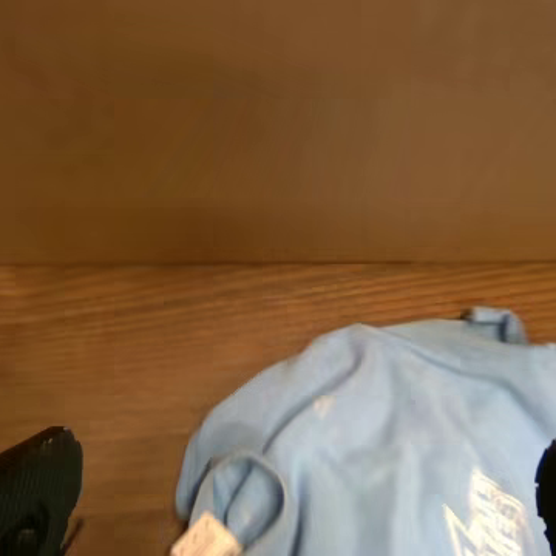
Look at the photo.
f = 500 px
do i go right to grab the light blue T-shirt located at (365, 456)? -> Yes
How far ahead, along the approach direction, is the light blue T-shirt located at (365, 456) from the gripper fingers? -> 168mm
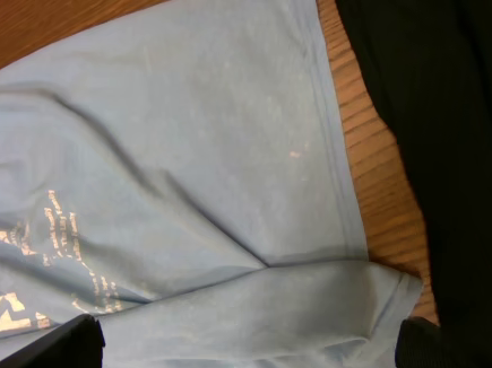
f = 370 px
do i go right to grab the long black garment located at (490, 69)? -> Yes
How far ahead, along the approach direction, is the long black garment located at (490, 69) from the gripper fingers? -> 157mm
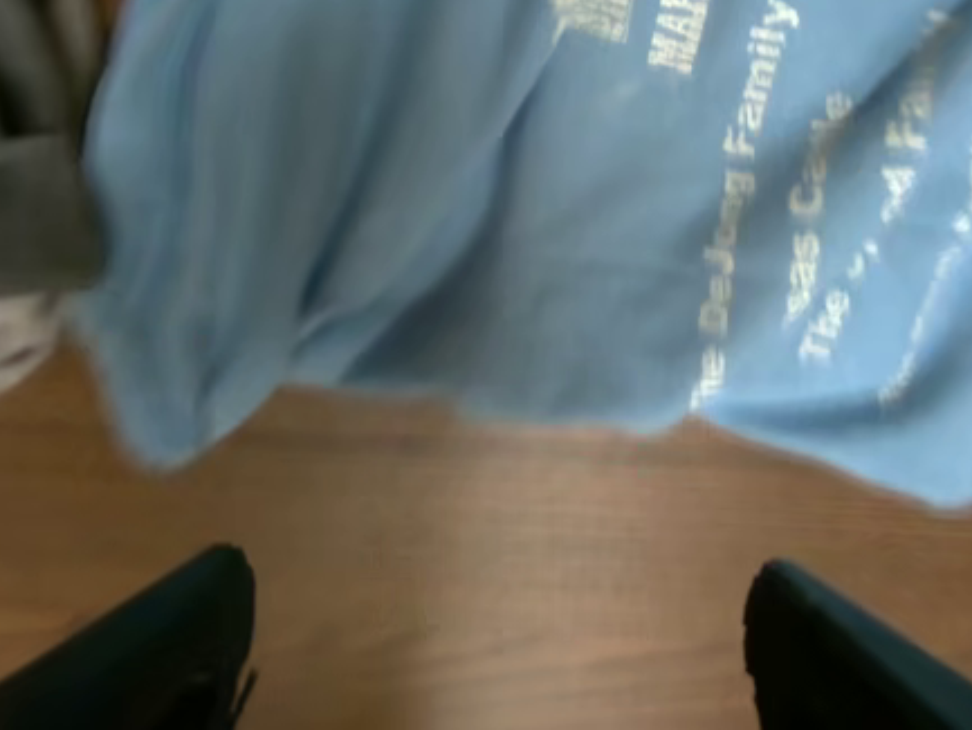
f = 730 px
do i go right to grab the light blue T-shirt located at (764, 176)? -> Yes
How far ahead, along the approach direction, is the light blue T-shirt located at (764, 176) from the gripper fingers? -> 137mm
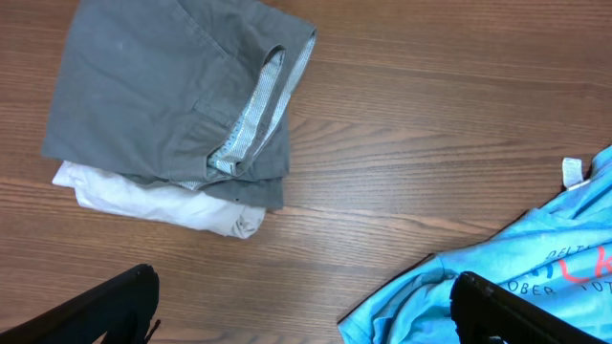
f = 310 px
do i go right to grab the light blue T-shirt located at (545, 258)? -> Yes
How far ahead, along the approach direction, is the light blue T-shirt located at (545, 258) from the gripper fingers? -> 238mm
